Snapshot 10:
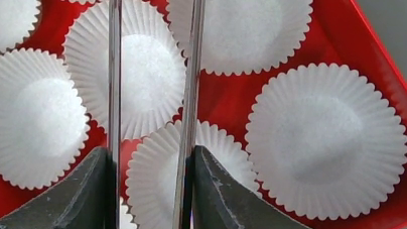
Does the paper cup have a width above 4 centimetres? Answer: Yep
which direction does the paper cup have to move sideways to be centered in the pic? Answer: left
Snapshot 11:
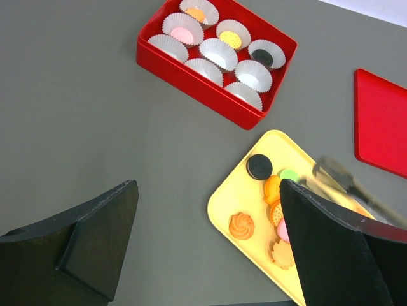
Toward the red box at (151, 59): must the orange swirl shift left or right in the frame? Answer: left
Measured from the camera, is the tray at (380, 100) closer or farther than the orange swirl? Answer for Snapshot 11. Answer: farther
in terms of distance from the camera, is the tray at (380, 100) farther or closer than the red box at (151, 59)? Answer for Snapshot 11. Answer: farther
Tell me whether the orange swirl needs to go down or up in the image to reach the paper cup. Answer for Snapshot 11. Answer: up
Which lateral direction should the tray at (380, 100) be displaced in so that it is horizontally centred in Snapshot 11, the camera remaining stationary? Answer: left
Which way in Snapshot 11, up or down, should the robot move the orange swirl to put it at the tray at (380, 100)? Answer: up
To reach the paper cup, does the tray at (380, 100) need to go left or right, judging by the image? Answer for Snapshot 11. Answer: left
